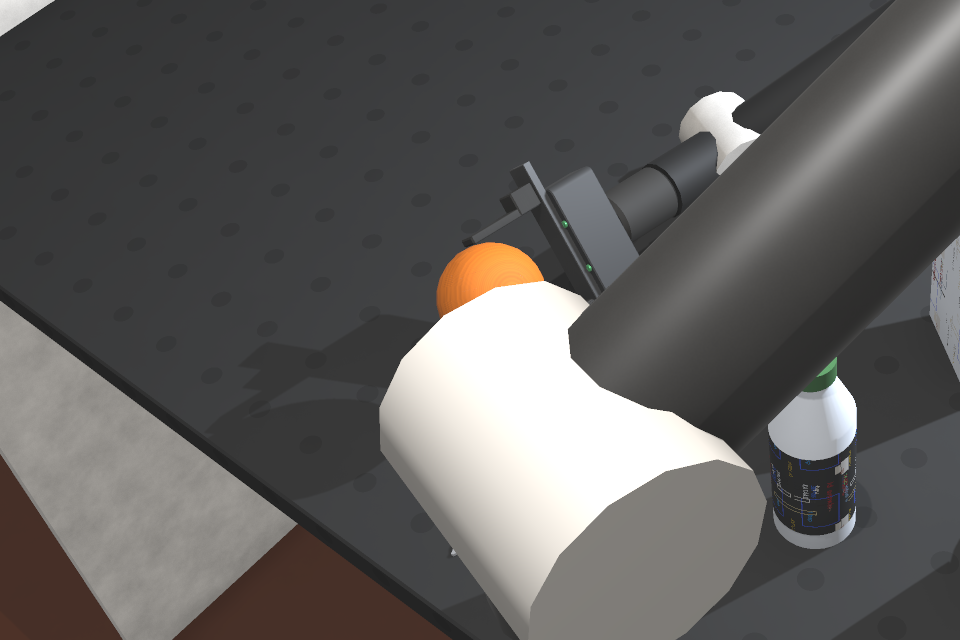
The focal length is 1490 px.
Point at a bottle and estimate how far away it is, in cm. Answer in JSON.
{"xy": [815, 464], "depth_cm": 88.1}
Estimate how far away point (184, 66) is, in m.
1.433
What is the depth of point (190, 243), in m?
1.254
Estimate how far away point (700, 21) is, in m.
1.338
